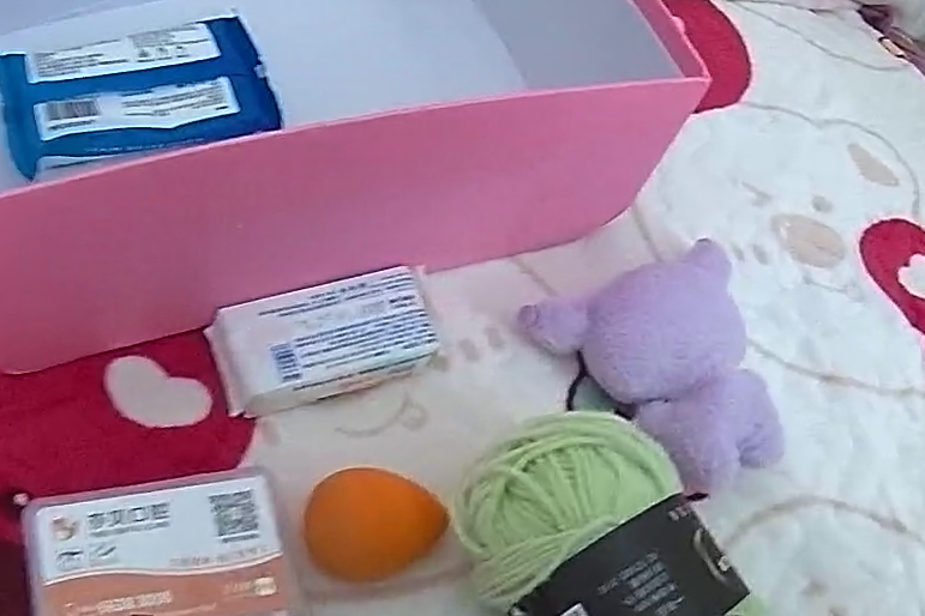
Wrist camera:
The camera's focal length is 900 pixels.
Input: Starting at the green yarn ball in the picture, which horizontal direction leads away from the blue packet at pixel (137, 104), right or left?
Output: right
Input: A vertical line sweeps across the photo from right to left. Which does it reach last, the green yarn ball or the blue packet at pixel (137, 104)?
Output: the blue packet
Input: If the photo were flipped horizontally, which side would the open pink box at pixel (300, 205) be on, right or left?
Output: right
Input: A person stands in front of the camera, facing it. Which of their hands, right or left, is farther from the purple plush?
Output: right
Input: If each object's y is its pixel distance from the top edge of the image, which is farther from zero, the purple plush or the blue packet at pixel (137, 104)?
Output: the purple plush
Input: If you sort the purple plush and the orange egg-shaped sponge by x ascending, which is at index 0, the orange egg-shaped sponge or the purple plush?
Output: the orange egg-shaped sponge
